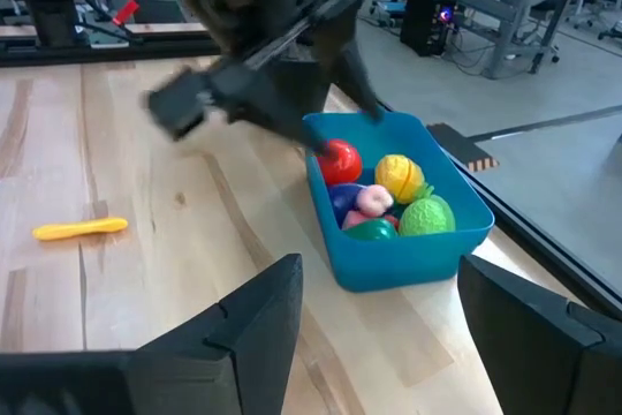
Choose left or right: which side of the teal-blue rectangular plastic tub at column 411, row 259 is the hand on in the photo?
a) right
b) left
b
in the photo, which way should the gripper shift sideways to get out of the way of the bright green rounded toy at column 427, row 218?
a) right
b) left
b
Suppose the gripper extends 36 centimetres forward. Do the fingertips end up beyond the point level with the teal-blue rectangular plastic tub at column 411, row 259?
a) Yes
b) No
a
